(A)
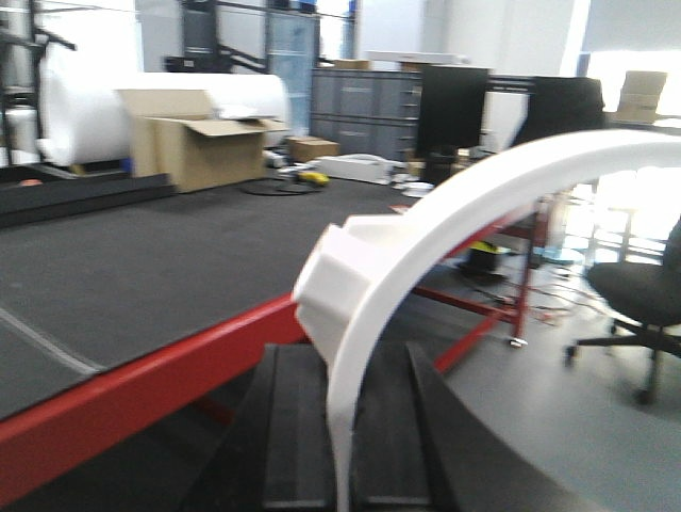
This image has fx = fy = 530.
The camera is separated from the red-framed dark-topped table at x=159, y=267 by 103.7 centimeters.
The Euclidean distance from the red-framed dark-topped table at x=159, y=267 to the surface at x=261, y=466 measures 102.2 centimeters.
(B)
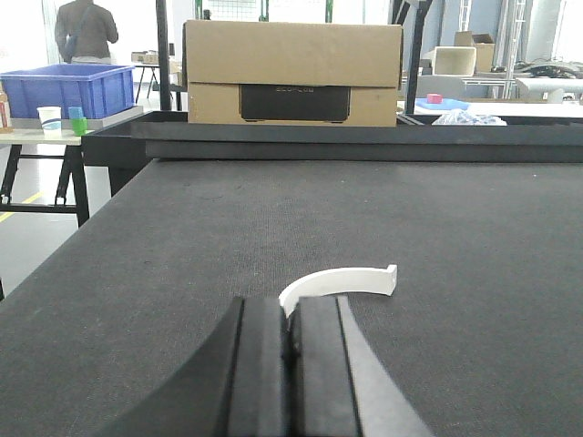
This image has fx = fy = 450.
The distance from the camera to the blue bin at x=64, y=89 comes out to 143.7 centimeters.
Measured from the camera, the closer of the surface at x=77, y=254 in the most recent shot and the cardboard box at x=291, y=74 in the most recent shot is the surface at x=77, y=254 in the most recent shot.
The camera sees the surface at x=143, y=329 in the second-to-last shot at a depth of 81.5 centimeters.
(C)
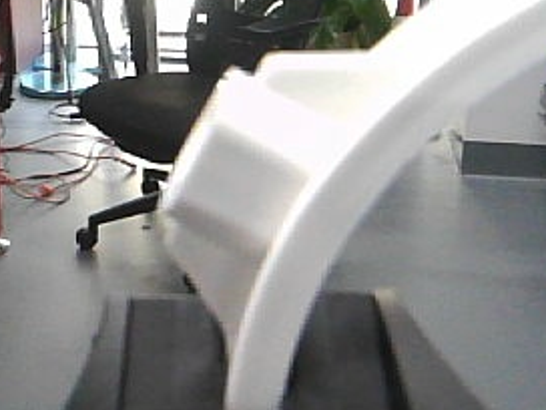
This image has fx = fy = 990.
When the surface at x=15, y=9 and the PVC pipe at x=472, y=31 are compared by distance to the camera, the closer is the PVC pipe at x=472, y=31.
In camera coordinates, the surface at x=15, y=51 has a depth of 255.5 centimeters.
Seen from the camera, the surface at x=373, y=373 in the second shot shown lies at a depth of 8.3 centimeters.
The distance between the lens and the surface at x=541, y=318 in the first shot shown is 445.2 centimeters.
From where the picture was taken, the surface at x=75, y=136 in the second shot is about 135.9 centimeters away.
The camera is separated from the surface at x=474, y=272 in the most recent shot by 253.9 centimeters.
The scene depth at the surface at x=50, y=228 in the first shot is 127.2 centimeters.
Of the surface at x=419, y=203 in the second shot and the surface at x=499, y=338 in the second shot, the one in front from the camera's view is the surface at x=499, y=338 in the second shot.
